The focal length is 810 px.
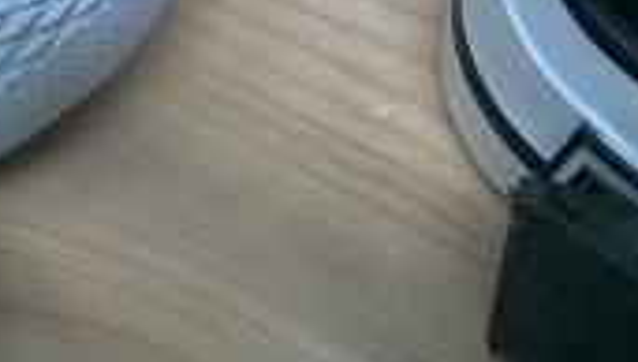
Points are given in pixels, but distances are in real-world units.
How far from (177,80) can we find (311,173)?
0.025 m

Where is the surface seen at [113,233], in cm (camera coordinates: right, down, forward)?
(-2.9, 0.7, 11.0)

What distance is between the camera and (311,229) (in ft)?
0.384

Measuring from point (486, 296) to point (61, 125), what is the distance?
65mm

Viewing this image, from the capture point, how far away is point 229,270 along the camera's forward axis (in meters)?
0.111

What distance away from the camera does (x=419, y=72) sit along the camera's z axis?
5.27 inches

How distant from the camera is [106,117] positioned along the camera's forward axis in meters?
0.119

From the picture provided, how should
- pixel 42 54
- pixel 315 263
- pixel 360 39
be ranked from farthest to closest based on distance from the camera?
pixel 360 39 → pixel 315 263 → pixel 42 54

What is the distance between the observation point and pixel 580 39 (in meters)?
0.096

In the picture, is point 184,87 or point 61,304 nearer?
point 61,304

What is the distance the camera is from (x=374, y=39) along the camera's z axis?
136mm

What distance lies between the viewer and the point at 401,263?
0.117 metres

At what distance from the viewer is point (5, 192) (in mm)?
110

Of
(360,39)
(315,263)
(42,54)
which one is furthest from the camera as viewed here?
(360,39)

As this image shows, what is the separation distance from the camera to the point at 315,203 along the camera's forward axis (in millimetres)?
119

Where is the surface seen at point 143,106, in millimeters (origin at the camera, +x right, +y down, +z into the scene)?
(-27, -11, 121)

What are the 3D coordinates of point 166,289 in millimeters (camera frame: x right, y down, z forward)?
(-21, 15, 108)

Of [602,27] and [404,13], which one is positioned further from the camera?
[404,13]

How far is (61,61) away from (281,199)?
39 mm

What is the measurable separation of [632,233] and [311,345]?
4.2cm

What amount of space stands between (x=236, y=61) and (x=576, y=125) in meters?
0.051

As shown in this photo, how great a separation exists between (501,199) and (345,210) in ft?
0.075

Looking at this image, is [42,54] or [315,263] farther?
[315,263]
